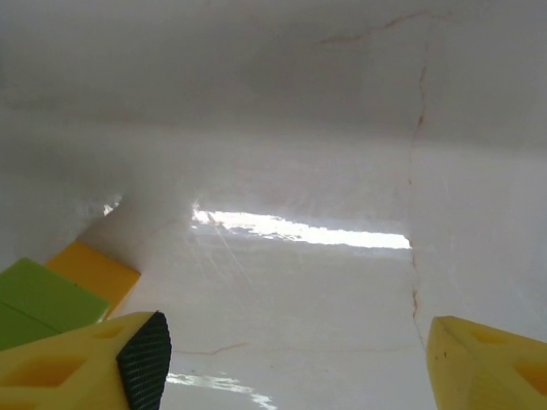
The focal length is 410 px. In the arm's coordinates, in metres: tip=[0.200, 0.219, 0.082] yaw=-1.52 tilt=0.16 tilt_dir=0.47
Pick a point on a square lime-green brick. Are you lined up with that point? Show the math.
Square lime-green brick: pixel (29, 287)
Where the gripper would land: (308, 217)
Offset right in the image ≈ -0.098 m
Offset up in the image ≈ -0.018 m
Image right, in the arm's axes = (cos(yaw), sin(yaw)) = (cos(-1.52), sin(-1.52)) = (0.051, -0.999)
Image up, in the arm's axes = (-sin(yaw), cos(yaw)) = (0.999, 0.051)
Move = offset right · image right + offset up · image up = -0.098 · (0.051, -0.999) + (-0.018) · (0.999, 0.051) = (-0.023, 0.097) m
Goal = tip + move = (0.200, 0.219) + (-0.023, 0.097) = (0.177, 0.316) m
Distance to move = √((-0.023)² + 0.097²) = 0.100 m
Lined up (within 0.02 m)? 0.100 ≥ 0.02, so no
